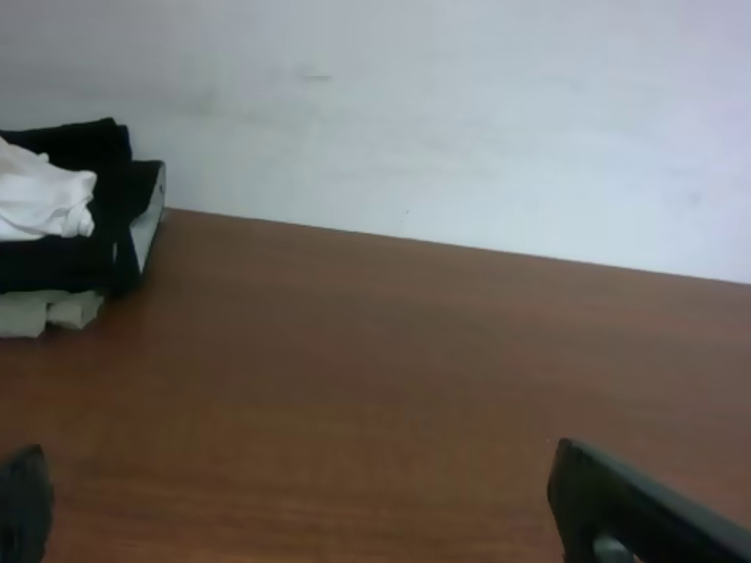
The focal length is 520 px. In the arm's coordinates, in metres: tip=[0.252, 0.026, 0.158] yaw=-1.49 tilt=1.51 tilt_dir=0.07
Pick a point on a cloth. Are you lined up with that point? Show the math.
Cloth: at (11, 314)
Spot straight below the gripper: below the picture
Error right in the picture: about -0.197 m
Error up in the picture: about 0.248 m
Picture right, in the arm's axes = (cos(yaw), sin(yaw)) = (cos(-1.49), sin(-1.49)) = (0.081, -0.997)
Picture up, in the arm's axes = (-sin(yaw), cos(yaw)) = (0.997, 0.081)
Move = error right * picture right + error up * picture up = -0.197 * (0.081, -0.997) + 0.248 * (0.997, 0.081) = (0.231, 0.216) m
Goal = tip + move = (0.252, 0.026) + (0.231, 0.216) = (0.483, 0.242) m
Distance to move = sqrt(0.231^2 + 0.216^2) = 0.316 m
Lined up (within 0.02 m)? 0.316 >= 0.02, so no
